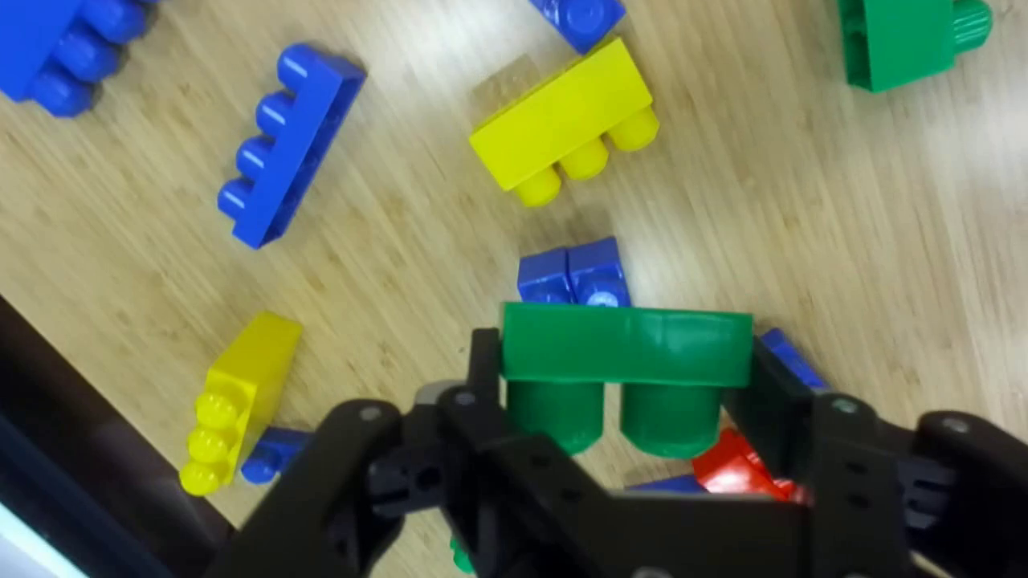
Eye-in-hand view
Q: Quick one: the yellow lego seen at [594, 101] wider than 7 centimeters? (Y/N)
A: N
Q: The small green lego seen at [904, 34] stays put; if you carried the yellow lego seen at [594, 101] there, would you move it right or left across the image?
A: right
